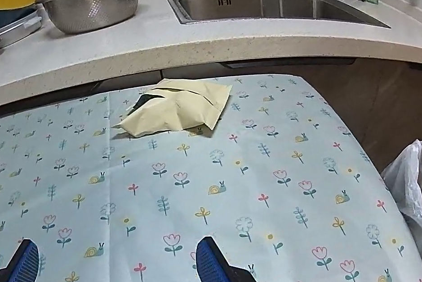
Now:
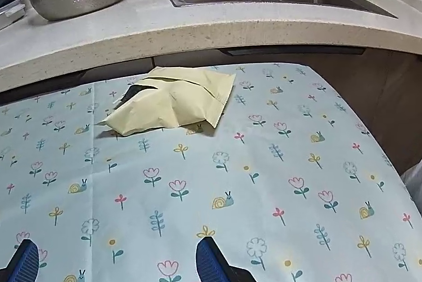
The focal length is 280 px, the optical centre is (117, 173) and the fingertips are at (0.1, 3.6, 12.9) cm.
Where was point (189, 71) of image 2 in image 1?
[191, 83]
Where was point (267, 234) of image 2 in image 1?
[253, 214]
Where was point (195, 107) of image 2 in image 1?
[195, 113]
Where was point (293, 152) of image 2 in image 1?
[279, 149]
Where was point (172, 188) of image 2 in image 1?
[176, 178]
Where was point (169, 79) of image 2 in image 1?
[174, 89]
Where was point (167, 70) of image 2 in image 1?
[173, 82]
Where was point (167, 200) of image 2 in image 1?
[171, 188]
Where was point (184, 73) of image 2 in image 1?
[187, 84]
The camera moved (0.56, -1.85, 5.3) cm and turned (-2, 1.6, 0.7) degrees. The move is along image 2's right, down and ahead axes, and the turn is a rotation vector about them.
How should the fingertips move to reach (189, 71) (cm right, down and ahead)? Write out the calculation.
In image 1: (191, 83)
Lens distortion: too large to triangulate
Estimated depth ≈ 30.0 cm
Right of the camera ≈ 8.3 cm
Down from the camera ≈ -11.7 cm
Offset = (right, down, depth) − fingertips = (8.3, -11.7, 30.0) − (0.1, 3.6, 12.9) = (8.2, -15.3, 17.1) cm
If I closed now, would that point be between the fingertips? no
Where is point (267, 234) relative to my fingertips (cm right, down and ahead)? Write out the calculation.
In image 1: (253, 214)
Lens distortion: too large to triangulate
Estimated depth ≈ 18.8 cm
Right of the camera ≈ 11.5 cm
Down from the camera ≈ 4.6 cm
Offset = (right, down, depth) − fingertips = (11.5, 4.6, 18.8) − (0.1, 3.6, 12.9) = (11.4, 1.0, 5.9) cm
If I closed now, would that point be between the fingertips? no
